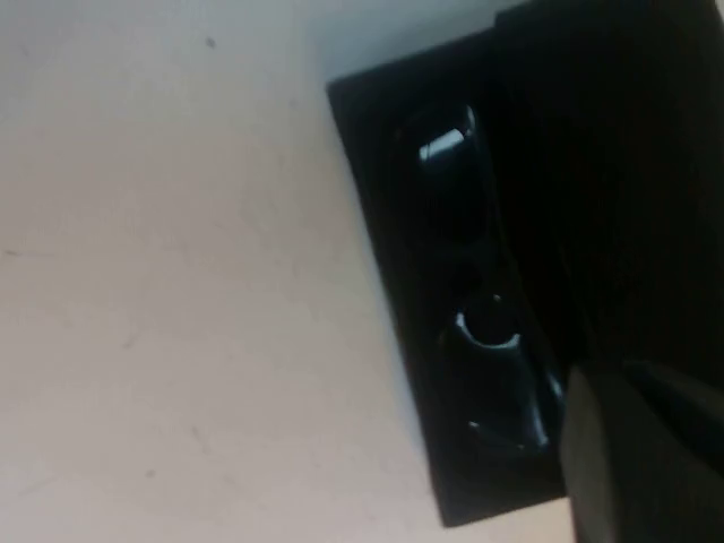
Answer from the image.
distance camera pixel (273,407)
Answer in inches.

10.6 inches

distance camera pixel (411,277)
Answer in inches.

10.0 inches

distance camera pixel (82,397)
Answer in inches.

11.0 inches

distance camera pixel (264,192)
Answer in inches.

10.9 inches

